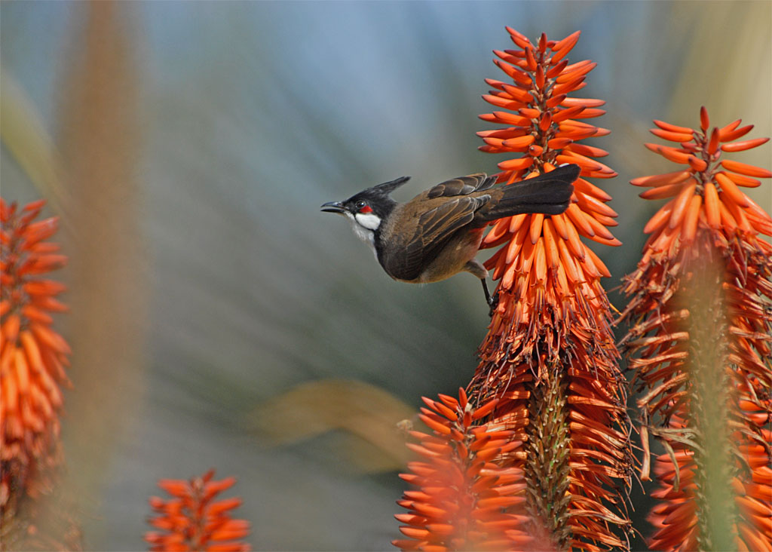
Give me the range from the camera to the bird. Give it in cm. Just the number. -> 76.8
